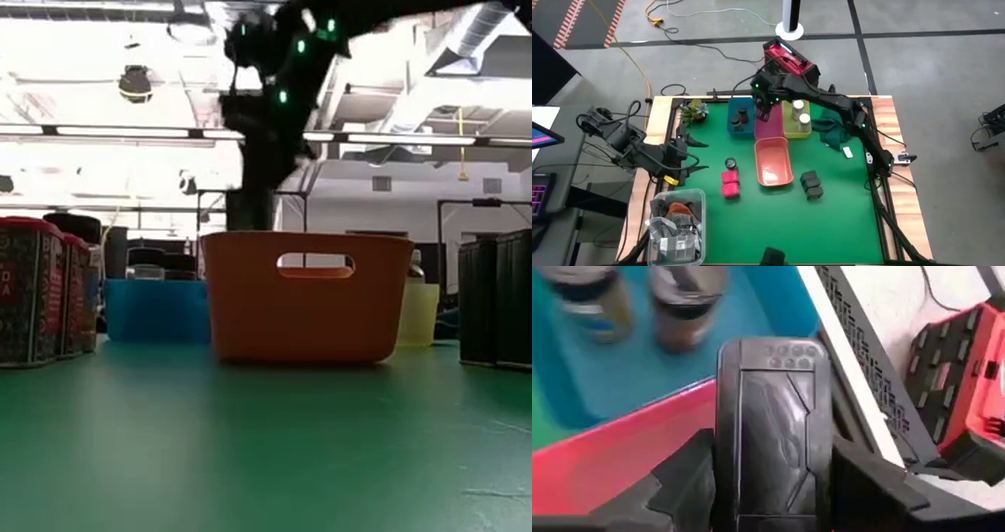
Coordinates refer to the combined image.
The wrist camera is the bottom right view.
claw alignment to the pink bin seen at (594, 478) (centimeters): left: 11.5 and down: 10.0
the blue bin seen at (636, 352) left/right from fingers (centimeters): left: 9.0
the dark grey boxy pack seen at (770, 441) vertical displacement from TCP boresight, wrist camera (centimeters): up: 1.2
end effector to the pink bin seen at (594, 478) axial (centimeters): 11.9
